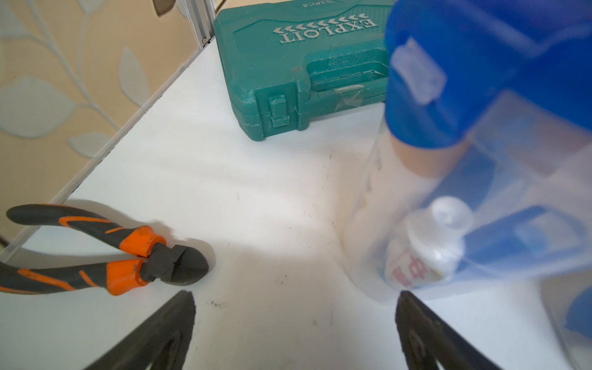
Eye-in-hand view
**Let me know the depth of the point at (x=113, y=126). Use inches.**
11.3 in.

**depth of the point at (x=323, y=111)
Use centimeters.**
20.3 cm.

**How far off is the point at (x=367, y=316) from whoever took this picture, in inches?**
5.3 in.

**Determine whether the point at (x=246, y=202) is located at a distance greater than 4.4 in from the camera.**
Yes.

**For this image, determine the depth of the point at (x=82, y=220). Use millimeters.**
150 mm.

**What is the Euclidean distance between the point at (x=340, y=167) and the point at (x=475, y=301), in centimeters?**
13.2 cm.

